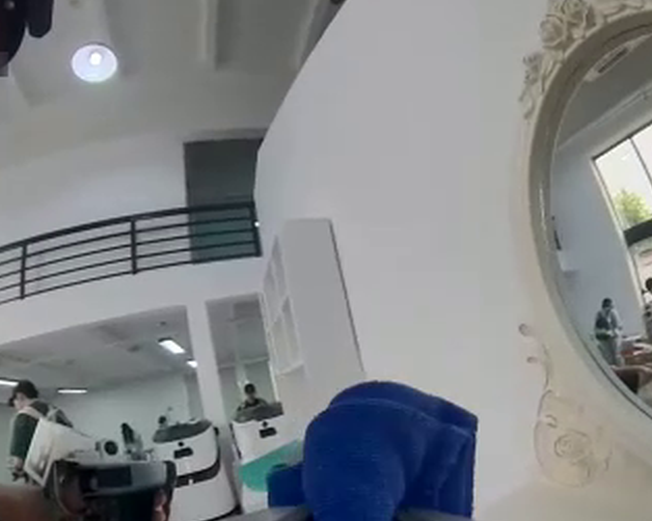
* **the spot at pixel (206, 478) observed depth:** 1.99 m
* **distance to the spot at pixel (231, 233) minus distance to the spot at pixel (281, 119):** 1.65 m
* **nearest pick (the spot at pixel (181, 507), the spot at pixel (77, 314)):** the spot at pixel (181, 507)
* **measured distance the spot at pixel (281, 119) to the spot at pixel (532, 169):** 2.16 m
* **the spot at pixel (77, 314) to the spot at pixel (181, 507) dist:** 2.45 m
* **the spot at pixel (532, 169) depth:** 0.47 m
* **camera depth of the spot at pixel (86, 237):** 3.52 m
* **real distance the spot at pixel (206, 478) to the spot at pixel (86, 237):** 3.23 m
